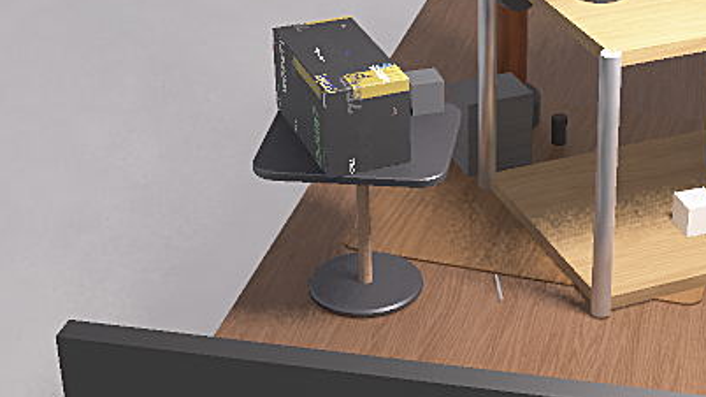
The box at x=341, y=95 vs the block at x=508, y=123, which is nearer the lens?
The box
Find out if the spot at pixel x=513, y=50 is farther than 3 m from the camera
Answer yes or no.
No
Tell me the distance from the camera to the cube at x=696, y=211.
About 1.34 m
The spot at pixel x=585, y=162: how much farther than the spot at pixel x=613, y=143?
About 0.29 m
Please give distance of the cube at x=696, y=211 from the block at x=508, y=123.
About 0.22 m
Report the depth value at the spot at pixel x=566, y=204.
About 1.42 m
